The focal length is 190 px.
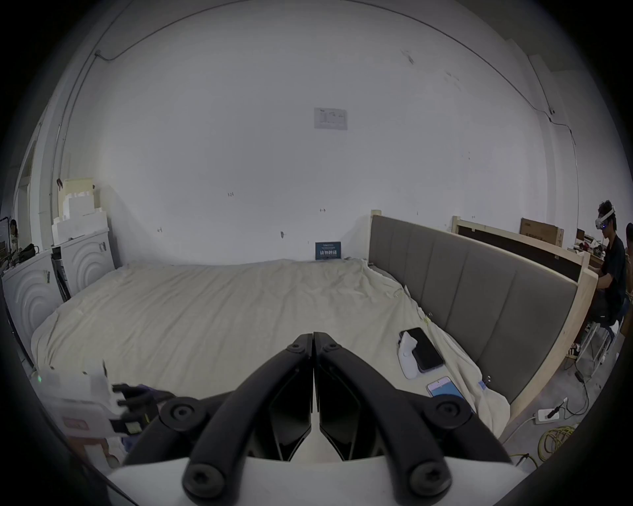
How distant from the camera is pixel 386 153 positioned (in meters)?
1.129

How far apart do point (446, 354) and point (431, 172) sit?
1.329 m

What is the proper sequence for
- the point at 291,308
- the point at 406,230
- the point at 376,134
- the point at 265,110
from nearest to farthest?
the point at 291,308 < the point at 406,230 < the point at 265,110 < the point at 376,134

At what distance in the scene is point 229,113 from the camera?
946 mm

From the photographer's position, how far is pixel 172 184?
102.4 cm

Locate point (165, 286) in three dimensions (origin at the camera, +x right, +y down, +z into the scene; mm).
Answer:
(-802, 176, 771)

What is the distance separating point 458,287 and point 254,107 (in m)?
1.450

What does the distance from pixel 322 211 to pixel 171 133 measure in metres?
1.296

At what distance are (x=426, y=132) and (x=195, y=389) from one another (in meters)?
1.877

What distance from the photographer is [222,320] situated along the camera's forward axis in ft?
1.918

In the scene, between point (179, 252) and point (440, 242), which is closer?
point (440, 242)

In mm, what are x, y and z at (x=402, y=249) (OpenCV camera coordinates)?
(377, -19, 771)

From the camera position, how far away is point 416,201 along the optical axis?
4.088 ft

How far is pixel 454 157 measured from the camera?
1.163 m

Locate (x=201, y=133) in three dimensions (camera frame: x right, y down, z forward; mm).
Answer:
(-795, -828, 958)

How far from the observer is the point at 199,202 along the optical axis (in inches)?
43.03

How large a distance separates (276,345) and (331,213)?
3.035 feet

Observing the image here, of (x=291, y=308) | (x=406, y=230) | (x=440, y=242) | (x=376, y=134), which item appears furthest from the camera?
(x=376, y=134)

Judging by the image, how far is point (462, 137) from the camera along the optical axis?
1109 mm

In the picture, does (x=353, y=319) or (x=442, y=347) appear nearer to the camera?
(x=442, y=347)

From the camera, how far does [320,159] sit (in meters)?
1.110

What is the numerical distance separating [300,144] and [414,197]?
89.5 centimetres

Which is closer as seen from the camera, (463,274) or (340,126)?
(463,274)
